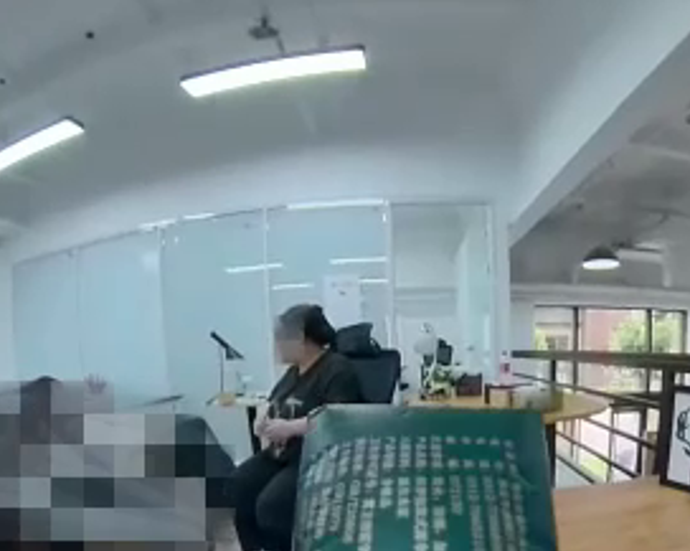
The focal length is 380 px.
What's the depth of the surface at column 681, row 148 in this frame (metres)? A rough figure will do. 3.5
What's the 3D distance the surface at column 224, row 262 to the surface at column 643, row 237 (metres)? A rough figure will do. 5.5
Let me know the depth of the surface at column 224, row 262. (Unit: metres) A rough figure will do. 3.8
